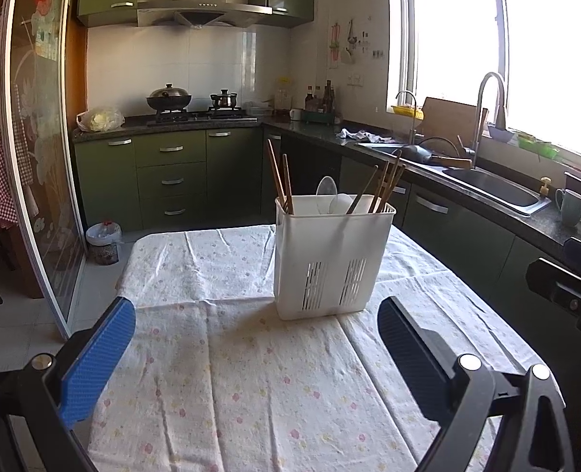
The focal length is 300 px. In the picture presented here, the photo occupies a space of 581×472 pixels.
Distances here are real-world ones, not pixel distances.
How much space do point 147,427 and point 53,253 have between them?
1266 mm

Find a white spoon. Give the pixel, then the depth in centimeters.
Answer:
(326,189), 38.0 centimeters

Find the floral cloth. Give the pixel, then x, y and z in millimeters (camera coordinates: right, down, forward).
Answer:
(239, 394), at (-50, 172, 284)

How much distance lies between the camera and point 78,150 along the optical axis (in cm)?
142.4

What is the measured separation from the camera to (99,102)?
1759 millimetres

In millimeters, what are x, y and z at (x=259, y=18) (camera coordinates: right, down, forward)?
(-182, -1618, 1759)

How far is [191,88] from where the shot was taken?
81.39 inches

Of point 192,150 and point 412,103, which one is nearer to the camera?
point 412,103

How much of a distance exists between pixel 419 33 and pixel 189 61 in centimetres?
173.3

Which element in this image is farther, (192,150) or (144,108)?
(144,108)

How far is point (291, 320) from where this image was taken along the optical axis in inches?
15.62

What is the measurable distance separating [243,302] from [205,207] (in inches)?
68.04

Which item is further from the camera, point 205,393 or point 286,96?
point 286,96

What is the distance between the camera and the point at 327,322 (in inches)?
15.67

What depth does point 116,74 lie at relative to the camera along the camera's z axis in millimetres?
1727

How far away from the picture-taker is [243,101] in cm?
232.1

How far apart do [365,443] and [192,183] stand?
1909mm

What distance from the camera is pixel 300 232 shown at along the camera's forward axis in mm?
330

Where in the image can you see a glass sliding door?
[43,144]

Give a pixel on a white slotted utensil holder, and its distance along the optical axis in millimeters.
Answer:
[333,259], 360 millimeters

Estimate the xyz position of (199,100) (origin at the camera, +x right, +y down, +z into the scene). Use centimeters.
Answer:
(-72.1, -110.7, 214.5)
